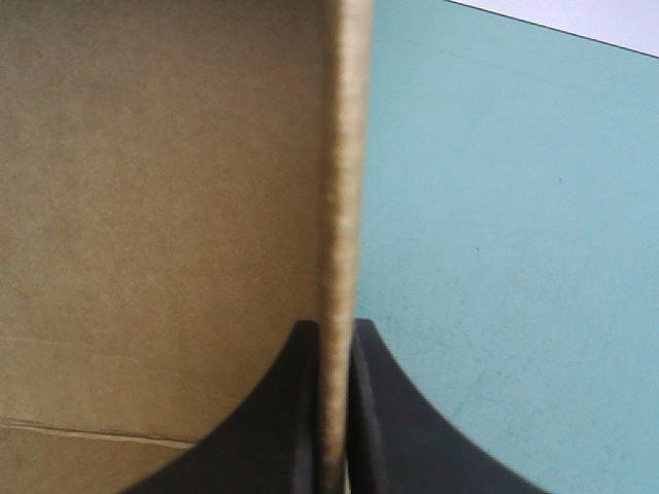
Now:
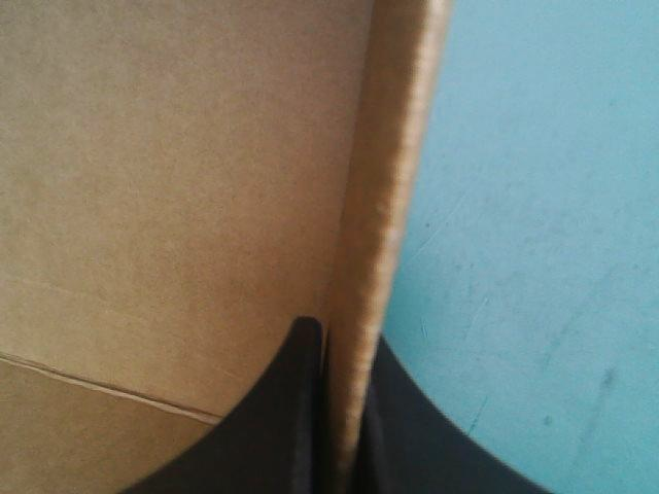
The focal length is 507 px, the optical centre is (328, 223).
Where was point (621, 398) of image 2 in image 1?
hidden
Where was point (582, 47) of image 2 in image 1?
[447, 220]
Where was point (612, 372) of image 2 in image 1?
hidden
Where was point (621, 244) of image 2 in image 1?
[482, 357]
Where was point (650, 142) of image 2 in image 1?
[497, 284]
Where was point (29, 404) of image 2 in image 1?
[27, 469]
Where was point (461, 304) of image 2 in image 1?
hidden
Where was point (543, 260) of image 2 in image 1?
[427, 369]
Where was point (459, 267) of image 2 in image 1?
hidden
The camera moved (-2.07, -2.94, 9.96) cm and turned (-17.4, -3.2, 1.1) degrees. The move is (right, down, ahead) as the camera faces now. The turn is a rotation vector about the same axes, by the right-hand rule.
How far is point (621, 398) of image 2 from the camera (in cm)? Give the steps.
In image 1: hidden, so can't triangulate
Depth ~ 25.5 cm
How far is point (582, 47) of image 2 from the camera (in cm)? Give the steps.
In image 1: (447, 220)
Lens distortion: small
Corrected for the turn = (447, 220) rotated by (17.4, 3.2, -1.1) degrees = (483, 57)
Shift in x = 483 - 582 = -99 px
Pixels from centre = 483 - 328 = 155 px
Depth = (focal length * move right - pixels from centre * move ahead) / shift = (507 * (-2.07) - 155 * 9.96) / (-99) = (-1049.49 - 1543.8) / (-99) = -2593.29 / (-99) = 26.2 cm
